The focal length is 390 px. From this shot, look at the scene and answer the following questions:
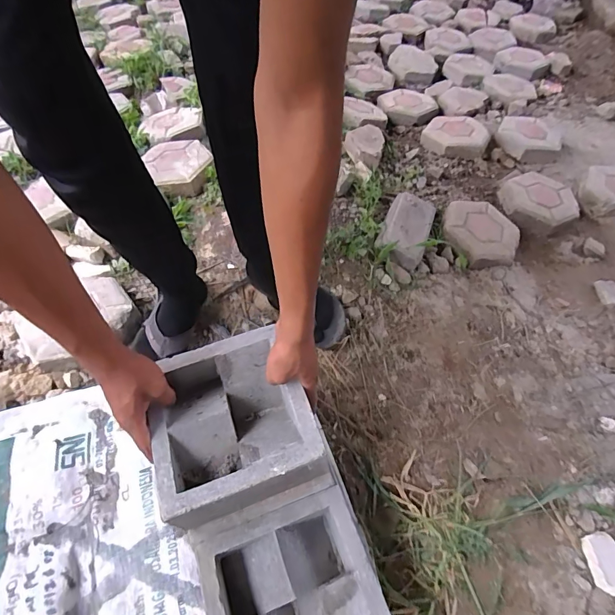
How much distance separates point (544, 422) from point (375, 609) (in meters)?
0.49

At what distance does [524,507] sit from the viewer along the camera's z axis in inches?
24.66

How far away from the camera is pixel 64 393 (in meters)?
0.74

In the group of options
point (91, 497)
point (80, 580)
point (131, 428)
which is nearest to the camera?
point (131, 428)

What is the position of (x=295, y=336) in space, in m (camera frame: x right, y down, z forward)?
(-0.014, 0.033, 0.461)

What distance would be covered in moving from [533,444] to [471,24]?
6.264 feet

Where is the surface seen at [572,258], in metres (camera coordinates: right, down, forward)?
(0.729, -0.135, 1.058)

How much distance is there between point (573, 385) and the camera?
0.81 metres

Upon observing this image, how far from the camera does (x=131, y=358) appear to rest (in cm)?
46.3

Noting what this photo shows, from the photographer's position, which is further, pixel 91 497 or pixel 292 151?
pixel 91 497

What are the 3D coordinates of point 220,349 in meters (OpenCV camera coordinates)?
(-0.122, 0.059, 0.557)

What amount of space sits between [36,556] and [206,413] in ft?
1.16

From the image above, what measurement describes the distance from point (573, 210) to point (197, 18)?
3.492ft

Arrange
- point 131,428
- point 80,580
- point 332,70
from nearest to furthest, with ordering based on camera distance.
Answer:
point 332,70 < point 131,428 < point 80,580

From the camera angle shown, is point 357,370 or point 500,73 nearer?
point 357,370

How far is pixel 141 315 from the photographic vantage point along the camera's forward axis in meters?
0.84

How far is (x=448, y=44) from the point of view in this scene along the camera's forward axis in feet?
5.50

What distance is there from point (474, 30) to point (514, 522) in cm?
201.0

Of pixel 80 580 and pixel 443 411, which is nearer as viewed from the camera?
pixel 80 580

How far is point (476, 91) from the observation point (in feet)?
4.74

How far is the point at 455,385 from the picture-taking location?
2.442 ft

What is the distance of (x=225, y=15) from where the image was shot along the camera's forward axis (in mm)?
449

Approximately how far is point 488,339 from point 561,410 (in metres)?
0.19
